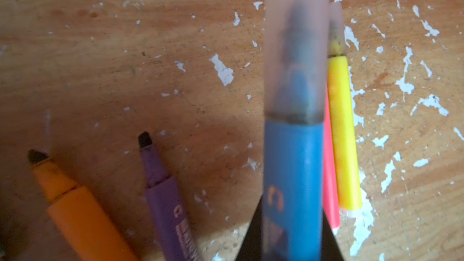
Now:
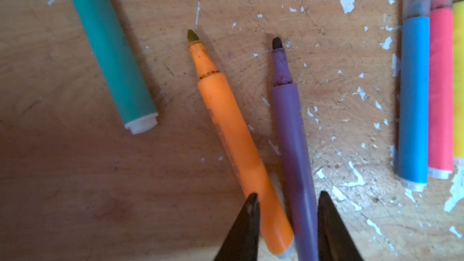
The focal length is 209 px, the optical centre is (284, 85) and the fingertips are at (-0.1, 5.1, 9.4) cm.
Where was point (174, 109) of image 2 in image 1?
[31, 237]
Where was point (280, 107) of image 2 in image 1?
[153, 212]
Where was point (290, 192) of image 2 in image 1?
out of view
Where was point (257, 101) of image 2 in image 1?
[135, 201]
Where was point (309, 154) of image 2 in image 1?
[196, 248]
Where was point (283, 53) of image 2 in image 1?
[151, 151]
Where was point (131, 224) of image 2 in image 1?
out of view
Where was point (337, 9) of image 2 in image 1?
[215, 83]
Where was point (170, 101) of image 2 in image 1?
[23, 230]
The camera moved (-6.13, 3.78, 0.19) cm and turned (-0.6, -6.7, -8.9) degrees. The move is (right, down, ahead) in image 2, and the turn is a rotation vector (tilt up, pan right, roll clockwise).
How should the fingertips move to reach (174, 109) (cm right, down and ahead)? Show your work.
In image 1: (31, 237)
Lens distortion: small
Without the rotation = (31, 237) rotated by (0.6, 6.7, 8.9) degrees = (69, 181)
Disparity in x = 69 - 174 = -105 px
Pixels from centre = 69 - 284 = -215 px
Depth = (focal length · move right - pixels from centre · move ahead) / disparity = (209 · (-6.13) - (-215) · 0.19) / (-105) = (-1281.17 - (-40.85)) / (-105) = -1240.32 / (-105) = 11.8 cm
Right of the camera = (x - centre x) · depth / focal length = (174 - 284) · 11.8 / 209 = -6.2 cm
Down from the camera = (y - centre y) · depth / focal length = (109 - 85) · 11.8 / 209 = 1.4 cm
Offset = (right, down, depth) - fingertips = (-6.2, 1.4, 11.8) - (-0.1, 5.1, 9.4) = (-6.1, -3.7, 2.4) cm
Between the fingers? no
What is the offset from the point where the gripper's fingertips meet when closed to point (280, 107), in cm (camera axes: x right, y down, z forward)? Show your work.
In image 1: (153, 212)
Lens distortion: small
Without the rotation = (153, 212) rotated by (0.6, 6.7, 8.9) degrees = (169, 182)
Disparity in x = 169 - 280 = -111 px
Pixels from centre = 169 - 284 = -115 px
Depth = (focal length · move right - pixels from centre · move ahead) / disparity = (209 · (-6.13) - (-115) · 0.19) / (-111) = (-1281.17 - (-21.85)) / (-111) = -1259.32 / (-111) = 11.3 cm
Right of the camera = (x - centre x) · depth / focal length = (280 - 284) · 11.3 / 209 = -0.2 cm
Down from the camera = (y - centre y) · depth / focal length = (107 - 85) · 11.3 / 209 = 1.2 cm
Offset = (right, down, depth) - fingertips = (-0.2, 1.2, 11.3) - (-0.1, 5.1, 9.4) = (-0.1, -3.9, 1.9) cm
Between the fingers? no
